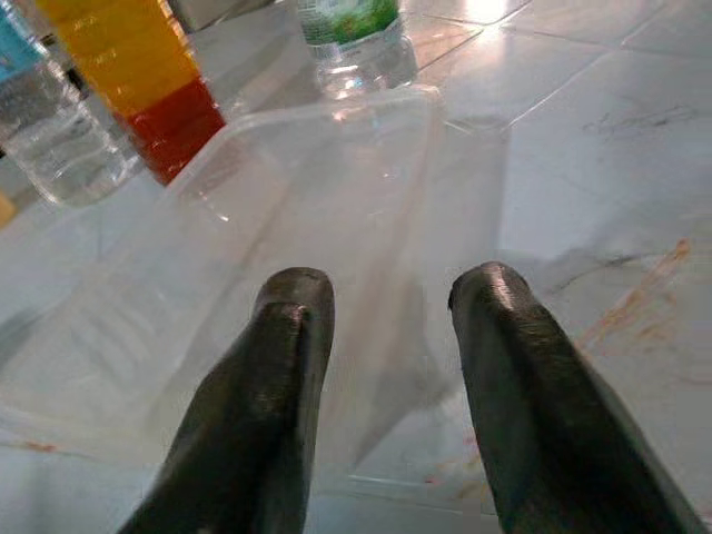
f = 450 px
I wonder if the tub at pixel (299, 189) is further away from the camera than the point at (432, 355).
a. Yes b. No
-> a.
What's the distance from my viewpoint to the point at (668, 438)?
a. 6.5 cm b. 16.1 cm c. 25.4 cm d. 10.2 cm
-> d.
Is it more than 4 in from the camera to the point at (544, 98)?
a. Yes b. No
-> a.
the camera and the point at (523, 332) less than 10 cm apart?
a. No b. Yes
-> b.
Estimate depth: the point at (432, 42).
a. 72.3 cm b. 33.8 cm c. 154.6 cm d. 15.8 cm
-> b.
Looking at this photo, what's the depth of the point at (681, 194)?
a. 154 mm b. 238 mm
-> a.
